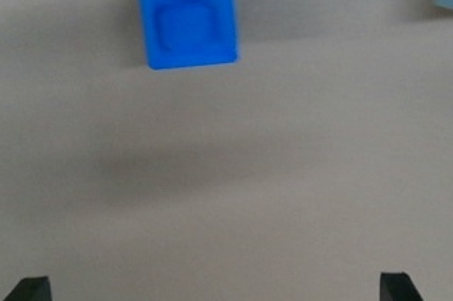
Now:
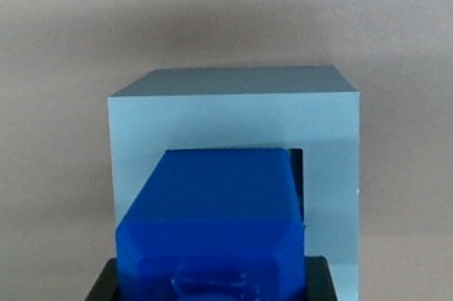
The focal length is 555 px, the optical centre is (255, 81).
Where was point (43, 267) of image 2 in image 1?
[340, 37]
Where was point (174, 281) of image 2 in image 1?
moved
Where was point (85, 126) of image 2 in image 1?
out of view
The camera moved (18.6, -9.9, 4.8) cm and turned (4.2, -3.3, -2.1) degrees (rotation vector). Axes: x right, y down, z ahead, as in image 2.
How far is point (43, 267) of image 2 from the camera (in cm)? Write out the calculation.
In image 1: (340, 37)
Lens distortion: small
Without the rotation = (340, 37) rotated by (-4.2, 3.3, 2.1) degrees = (374, 81)
Parallax in x = 374 - 43 = 331 px
Pixels from centre = 374 - 255 = 119 px
Depth = (focal length * move right - pixels from centre * move ahead) / parallax = (555 * 18.6 - 119 * 4.8) / 331 = (10323 - 571.2) / 331 = 9751.8 / 331 = 29.5 cm
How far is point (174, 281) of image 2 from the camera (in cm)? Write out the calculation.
In image 1: it moved, so can't triangulate
Depth by eye ≈ 12.7 cm
